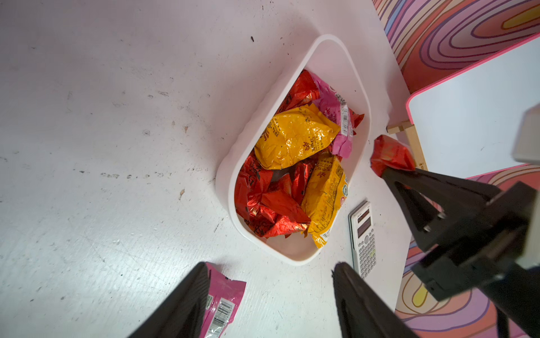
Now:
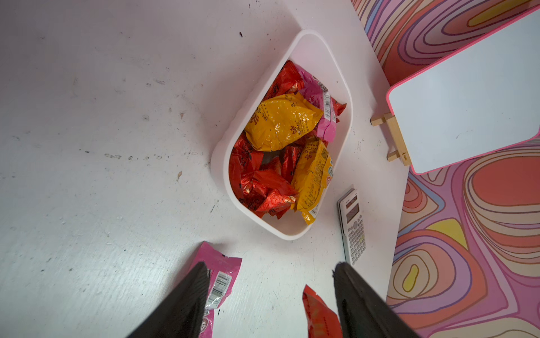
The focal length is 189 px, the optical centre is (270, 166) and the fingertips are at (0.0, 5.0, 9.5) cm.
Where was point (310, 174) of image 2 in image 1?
[323, 195]
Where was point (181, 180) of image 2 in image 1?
[183, 198]
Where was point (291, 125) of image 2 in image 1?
[304, 141]
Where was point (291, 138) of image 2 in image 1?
[304, 154]
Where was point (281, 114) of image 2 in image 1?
[293, 129]
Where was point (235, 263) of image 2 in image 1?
[239, 288]
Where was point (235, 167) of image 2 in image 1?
[241, 188]
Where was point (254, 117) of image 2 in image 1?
[265, 132]
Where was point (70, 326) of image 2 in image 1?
out of view
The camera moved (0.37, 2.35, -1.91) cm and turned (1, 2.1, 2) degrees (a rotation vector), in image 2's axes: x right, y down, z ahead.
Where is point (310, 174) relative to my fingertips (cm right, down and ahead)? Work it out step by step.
In image 1: (323, 195)
Lens distortion: small
With the camera's turn undone = (323, 195) rotated by (-1, -2.1, -2) degrees = (317, 196)
Shift in y = 196 − 174 = 22 px
Pixels from centre = 196 − 166 = 30 px
Depth = (focal length × move down − pixels from centre × move ahead) ÷ shift = (189 × 2.35 − 30 × (-1.91)) ÷ 22 = (444.15 − (-57.3)) ÷ 22 = 501.45 ÷ 22 = 22.8 cm
Right of the camera = (x − centre x) × depth ÷ focal length = (310 − 270) × 22.8 ÷ 189 = 4.8 cm
Down from the camera = (y − centre y) × depth ÷ focal length = (174 − 166) × 22.8 ÷ 189 = 1.0 cm
From the fingertips = (right, down, depth) − fingertips = (4.8, 1.0, 22.8) − (0.0, 5.0, 9.5) = (4.8, -4.0, 13.3) cm
Would the fingertips close on that exact spot? no
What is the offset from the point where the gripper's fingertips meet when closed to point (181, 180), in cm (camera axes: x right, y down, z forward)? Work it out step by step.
In image 1: (183, 198)
Lens distortion: small
With the camera's turn undone = (183, 198) rotated by (-1, -2.1, -2) degrees = (175, 205)
Shift in y = 205 − 180 = 25 px
Pixels from centre = 205 − 166 = 39 px
Depth = (focal length × move down − pixels from centre × move ahead) ÷ shift = (189 × 2.35 − 39 × (-1.91)) ÷ 25 = (444.15 − (-74.49)) ÷ 25 = 518.64 ÷ 25 = 20.7 cm
Right of the camera = (x − centre x) × depth ÷ focal length = (181 − 270) × 20.7 ÷ 189 = -9.7 cm
Down from the camera = (y − centre y) × depth ÷ focal length = (180 − 166) × 20.7 ÷ 189 = 1.5 cm
From the fingertips = (right, down, depth) − fingertips = (-9.7, 1.5, 20.7) − (0.0, 5.0, 9.5) = (-9.7, -3.5, 11.2) cm
Would the fingertips close on that exact spot? no
